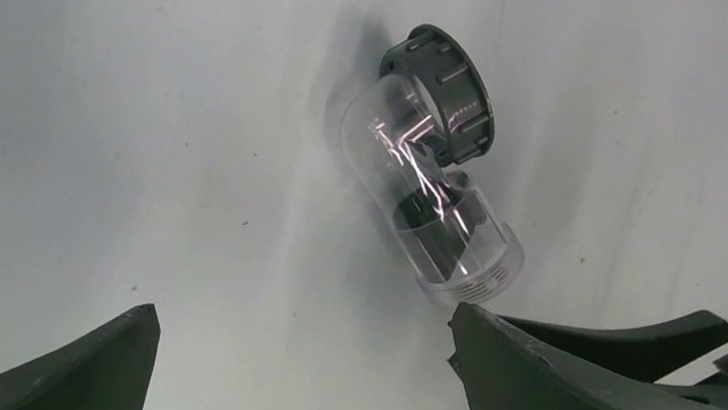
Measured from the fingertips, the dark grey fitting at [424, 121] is 0.124 metres away.
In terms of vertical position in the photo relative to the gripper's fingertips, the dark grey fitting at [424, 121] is further up.
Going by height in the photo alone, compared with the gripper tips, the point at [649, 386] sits lower.
